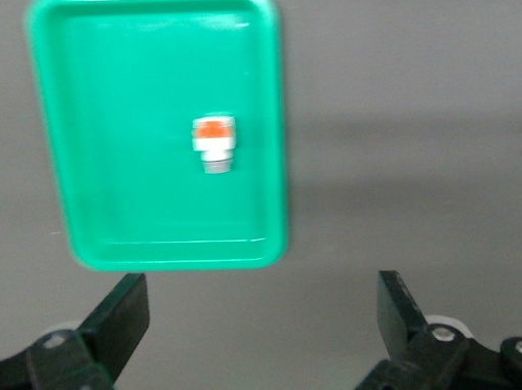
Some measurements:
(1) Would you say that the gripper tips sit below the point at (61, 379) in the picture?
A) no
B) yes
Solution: A)
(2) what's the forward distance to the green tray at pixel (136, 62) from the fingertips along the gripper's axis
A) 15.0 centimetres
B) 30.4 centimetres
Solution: B)
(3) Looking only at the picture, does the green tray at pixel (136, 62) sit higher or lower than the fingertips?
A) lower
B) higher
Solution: B)
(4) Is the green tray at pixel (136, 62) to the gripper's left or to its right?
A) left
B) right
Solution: A)
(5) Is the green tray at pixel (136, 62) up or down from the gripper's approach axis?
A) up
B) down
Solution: A)
